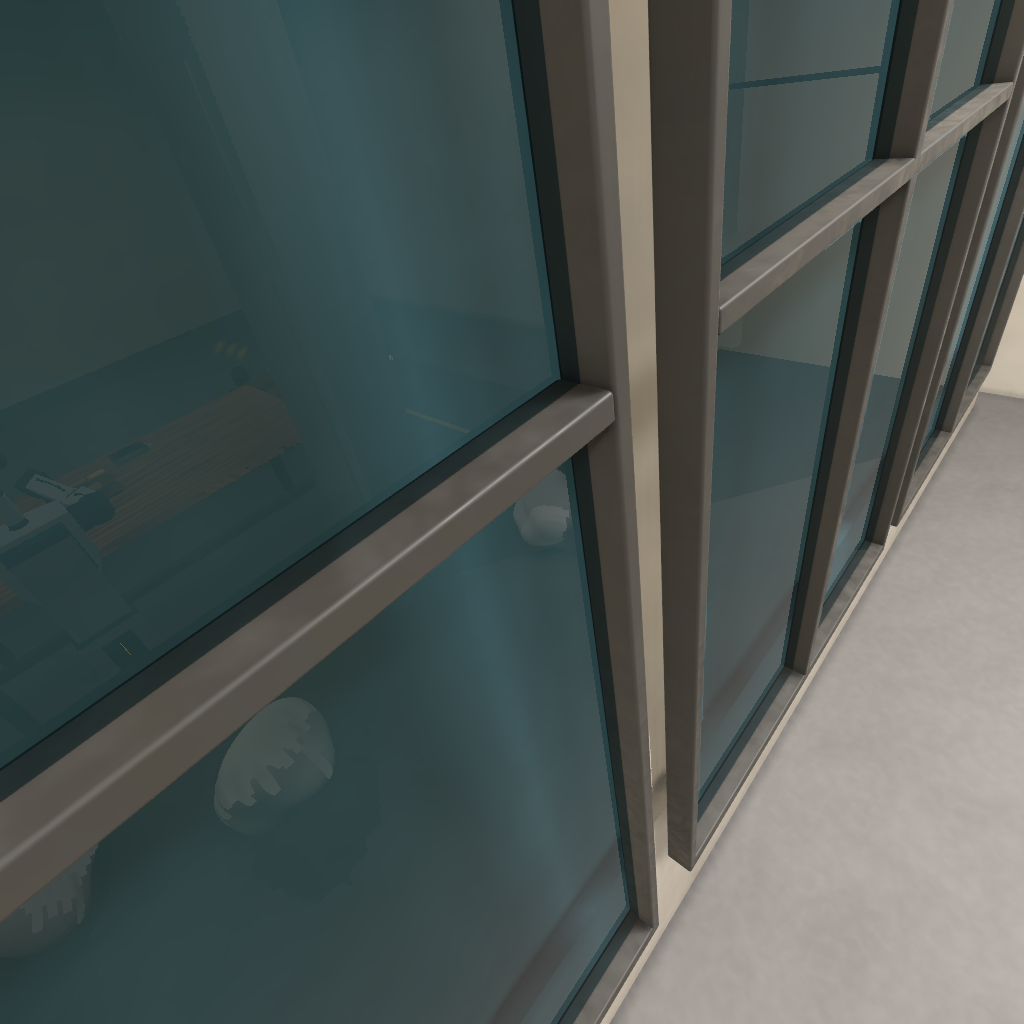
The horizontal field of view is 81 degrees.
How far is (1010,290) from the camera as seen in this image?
2.506 m

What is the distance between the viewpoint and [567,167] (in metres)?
0.410

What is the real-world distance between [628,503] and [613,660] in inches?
10.09

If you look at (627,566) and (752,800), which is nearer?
(627,566)

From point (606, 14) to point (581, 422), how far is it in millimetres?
253

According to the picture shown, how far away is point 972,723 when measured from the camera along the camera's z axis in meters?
2.425

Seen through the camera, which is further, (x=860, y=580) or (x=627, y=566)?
(x=860, y=580)

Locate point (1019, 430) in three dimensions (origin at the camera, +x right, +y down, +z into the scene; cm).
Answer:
(319.7, -51.3, 378.8)

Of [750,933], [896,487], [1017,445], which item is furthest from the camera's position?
[1017,445]

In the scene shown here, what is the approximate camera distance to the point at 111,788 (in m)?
0.285

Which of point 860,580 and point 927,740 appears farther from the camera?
point 927,740

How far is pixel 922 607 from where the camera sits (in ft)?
9.489

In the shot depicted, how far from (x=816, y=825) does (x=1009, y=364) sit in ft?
11.519

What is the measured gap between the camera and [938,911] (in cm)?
197.2

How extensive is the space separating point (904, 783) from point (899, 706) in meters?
0.349

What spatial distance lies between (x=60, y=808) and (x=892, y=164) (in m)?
1.172

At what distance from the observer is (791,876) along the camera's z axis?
211.9 centimetres

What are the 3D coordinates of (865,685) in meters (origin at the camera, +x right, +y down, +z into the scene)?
(1.546, 0.759, 2.631)

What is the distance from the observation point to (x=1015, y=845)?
2078 millimetres

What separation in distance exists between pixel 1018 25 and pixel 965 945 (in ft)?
8.075

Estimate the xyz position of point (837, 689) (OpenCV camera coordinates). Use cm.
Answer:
(142.8, 77.9, 263.8)

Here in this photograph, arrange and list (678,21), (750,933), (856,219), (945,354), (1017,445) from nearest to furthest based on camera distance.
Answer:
1. (678,21)
2. (856,219)
3. (945,354)
4. (750,933)
5. (1017,445)

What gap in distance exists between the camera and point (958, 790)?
7.359 ft
